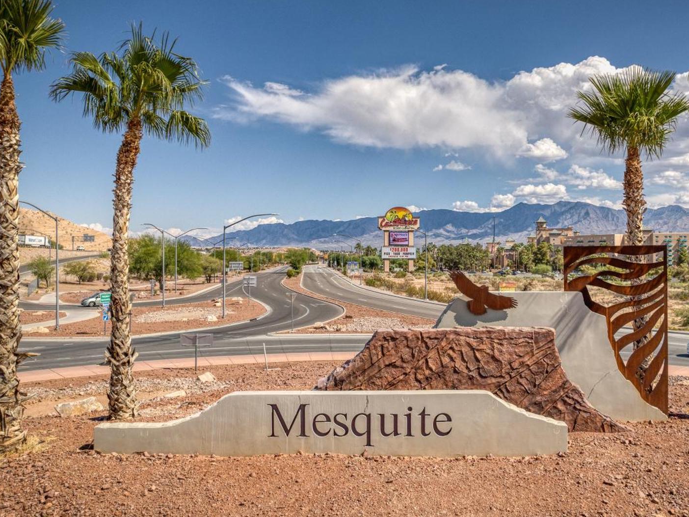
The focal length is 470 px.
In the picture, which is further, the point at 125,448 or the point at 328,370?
the point at 328,370

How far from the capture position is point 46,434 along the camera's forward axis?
11.0 m

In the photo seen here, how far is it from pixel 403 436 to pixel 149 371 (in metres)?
14.2

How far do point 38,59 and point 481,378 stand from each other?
11.0m

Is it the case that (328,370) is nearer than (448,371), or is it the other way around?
(448,371)

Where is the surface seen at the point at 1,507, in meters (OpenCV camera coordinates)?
(-4.74, 3.48, 7.15)

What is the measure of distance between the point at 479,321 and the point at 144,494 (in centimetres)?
705

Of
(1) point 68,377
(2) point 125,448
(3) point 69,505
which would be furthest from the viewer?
(1) point 68,377

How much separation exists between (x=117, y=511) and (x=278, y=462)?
8.05 feet

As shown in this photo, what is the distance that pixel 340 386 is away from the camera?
9285 mm

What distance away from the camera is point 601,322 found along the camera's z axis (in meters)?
10.4

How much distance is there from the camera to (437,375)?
9263 mm

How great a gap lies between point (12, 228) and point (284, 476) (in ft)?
22.1

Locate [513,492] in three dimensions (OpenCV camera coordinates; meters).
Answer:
(2.64, 3.64, 7.10)

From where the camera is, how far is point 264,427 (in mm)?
8754

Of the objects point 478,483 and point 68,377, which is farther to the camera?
point 68,377

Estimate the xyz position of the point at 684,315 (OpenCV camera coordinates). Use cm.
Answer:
(2560, 437, 3273)

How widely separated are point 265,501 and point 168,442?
8.67 feet

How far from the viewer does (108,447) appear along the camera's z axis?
9.00m

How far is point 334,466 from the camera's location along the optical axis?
26.8 feet

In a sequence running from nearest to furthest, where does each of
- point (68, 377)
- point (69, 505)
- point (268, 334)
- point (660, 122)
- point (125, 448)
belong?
point (69, 505) → point (125, 448) → point (660, 122) → point (68, 377) → point (268, 334)

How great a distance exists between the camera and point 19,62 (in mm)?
9733

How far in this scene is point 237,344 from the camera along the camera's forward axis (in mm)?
26349
